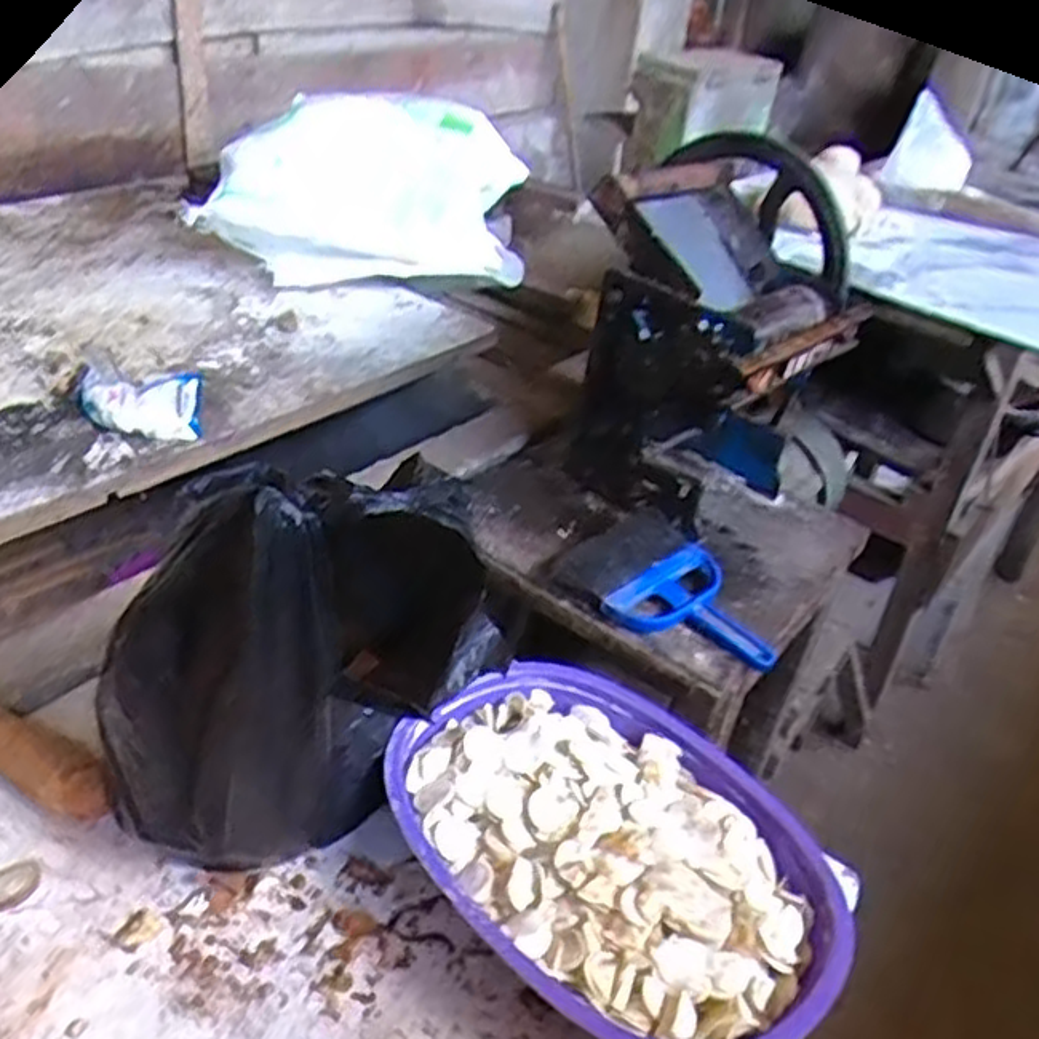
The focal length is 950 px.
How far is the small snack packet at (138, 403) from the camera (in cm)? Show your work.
Opposite edges: (76, 400), (201, 406)
Physical size ≈ 12.9 cm
Size in pixels = √((201 − 76)² + (406 − 400)²) = 125 px
Distance = focal length × physical size / size in pixels = 950 × 12.9 / 125 = 98.0 cm
